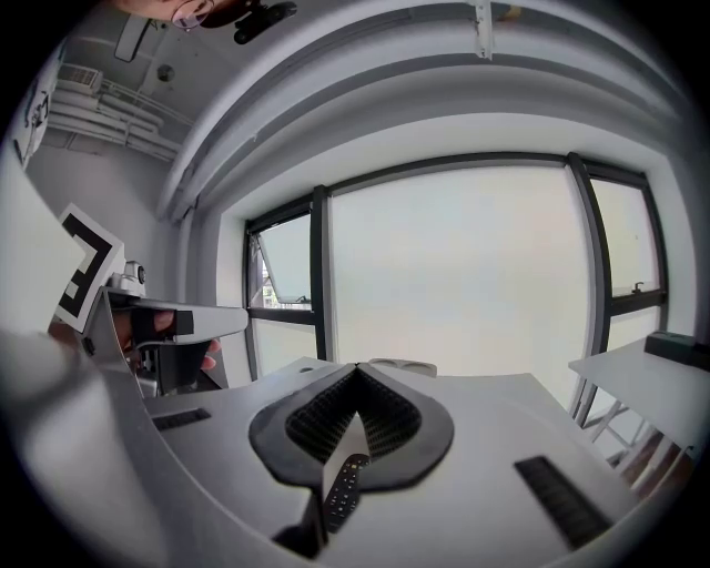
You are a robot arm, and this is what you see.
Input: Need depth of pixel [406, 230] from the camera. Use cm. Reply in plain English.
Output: In this image, the depth of pixel [406, 230] is roughly 87.3cm.
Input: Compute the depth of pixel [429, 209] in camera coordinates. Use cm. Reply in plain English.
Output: The depth of pixel [429, 209] is 82.0cm.
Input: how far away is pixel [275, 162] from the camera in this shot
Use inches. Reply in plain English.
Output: Seen from the camera, pixel [275, 162] lies at a depth of 34.2in.
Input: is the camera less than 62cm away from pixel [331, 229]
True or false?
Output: False
